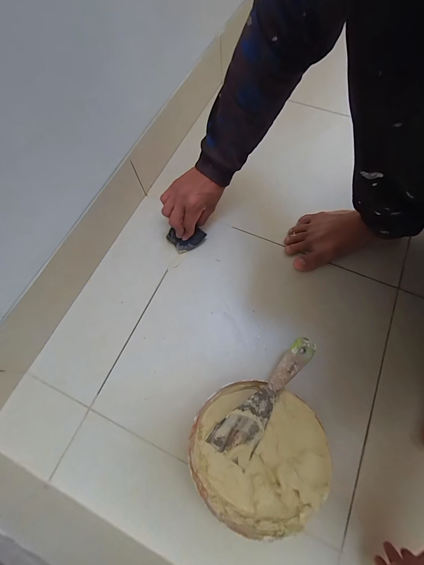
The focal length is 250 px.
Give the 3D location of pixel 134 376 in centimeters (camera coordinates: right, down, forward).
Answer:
(-12.9, 15.5, 41.3)

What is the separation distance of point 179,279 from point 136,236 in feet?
0.432

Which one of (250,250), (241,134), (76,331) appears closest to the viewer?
(241,134)

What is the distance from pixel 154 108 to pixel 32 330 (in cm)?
47.3

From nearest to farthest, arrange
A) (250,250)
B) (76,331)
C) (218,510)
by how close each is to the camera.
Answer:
(218,510), (76,331), (250,250)

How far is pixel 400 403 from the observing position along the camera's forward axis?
40.9cm

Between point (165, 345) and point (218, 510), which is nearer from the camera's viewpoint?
point (218, 510)

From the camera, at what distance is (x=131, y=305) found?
459mm

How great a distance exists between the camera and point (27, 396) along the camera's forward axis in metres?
0.410

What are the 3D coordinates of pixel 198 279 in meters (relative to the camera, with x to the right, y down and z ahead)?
(-0.025, -0.005, 0.475)

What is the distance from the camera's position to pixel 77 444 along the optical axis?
388 mm

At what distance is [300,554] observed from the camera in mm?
368

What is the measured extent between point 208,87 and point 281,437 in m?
0.744

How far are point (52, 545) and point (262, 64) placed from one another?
62.5 cm

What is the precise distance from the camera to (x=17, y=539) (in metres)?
0.274

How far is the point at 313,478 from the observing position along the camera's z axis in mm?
331

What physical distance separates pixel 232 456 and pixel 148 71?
621mm

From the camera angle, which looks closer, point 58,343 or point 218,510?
point 218,510

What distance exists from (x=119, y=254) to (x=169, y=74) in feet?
1.110

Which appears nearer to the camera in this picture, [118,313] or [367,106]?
[367,106]

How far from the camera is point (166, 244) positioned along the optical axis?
507 mm

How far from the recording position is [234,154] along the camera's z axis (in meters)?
0.405

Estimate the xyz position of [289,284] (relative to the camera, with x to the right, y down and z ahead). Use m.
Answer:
(0.145, 0.004, 0.467)
